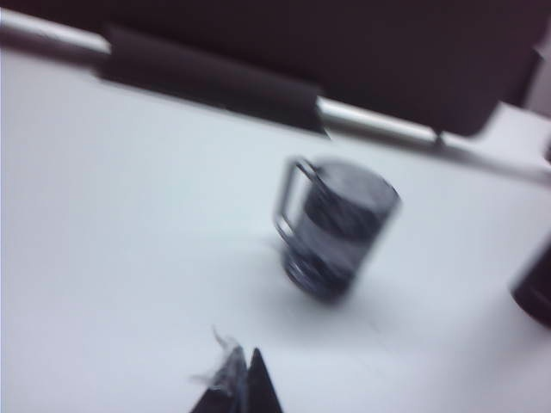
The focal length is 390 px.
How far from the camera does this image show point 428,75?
76.7 centimetres

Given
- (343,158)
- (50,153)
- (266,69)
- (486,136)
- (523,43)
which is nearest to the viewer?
(50,153)

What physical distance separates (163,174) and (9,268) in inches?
7.20

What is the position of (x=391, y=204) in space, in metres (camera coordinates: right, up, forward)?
(0.089, 0.003, 0.321)

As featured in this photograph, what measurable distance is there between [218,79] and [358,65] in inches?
10.36

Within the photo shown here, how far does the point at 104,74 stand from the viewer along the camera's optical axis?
584 mm

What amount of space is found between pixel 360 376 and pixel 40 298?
226mm

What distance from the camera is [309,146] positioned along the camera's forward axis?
0.619 meters

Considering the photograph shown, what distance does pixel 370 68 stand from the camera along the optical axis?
29.08 inches

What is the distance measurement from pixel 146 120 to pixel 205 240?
235 millimetres

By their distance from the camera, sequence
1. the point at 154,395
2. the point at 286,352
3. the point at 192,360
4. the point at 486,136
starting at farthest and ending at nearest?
the point at 486,136, the point at 286,352, the point at 192,360, the point at 154,395

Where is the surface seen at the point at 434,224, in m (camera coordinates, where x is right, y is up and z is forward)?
(0.206, -0.024, 0.533)

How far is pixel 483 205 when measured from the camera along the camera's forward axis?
654 mm

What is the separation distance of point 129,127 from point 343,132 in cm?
39.2

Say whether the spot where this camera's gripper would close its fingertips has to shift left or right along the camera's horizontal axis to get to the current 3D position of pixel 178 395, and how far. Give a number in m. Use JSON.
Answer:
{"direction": "left", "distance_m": 0.053}

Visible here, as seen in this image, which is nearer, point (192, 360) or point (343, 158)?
point (192, 360)

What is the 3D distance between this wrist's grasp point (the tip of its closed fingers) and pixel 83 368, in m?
0.180

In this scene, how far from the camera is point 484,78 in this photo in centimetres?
79.5

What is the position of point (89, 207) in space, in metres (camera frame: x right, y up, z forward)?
(-0.168, 0.000, 0.342)

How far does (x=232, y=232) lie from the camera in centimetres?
37.8

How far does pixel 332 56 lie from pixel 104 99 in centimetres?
40.1

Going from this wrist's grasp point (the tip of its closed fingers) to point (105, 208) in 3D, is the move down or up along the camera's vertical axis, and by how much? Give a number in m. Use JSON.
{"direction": "up", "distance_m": 0.037}

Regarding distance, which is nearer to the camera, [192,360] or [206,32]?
[192,360]

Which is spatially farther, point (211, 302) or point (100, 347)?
point (211, 302)

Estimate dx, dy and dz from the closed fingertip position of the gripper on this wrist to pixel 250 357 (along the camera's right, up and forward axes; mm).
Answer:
(-13, -66, 177)

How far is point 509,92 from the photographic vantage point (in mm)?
827

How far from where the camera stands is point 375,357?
30.8cm
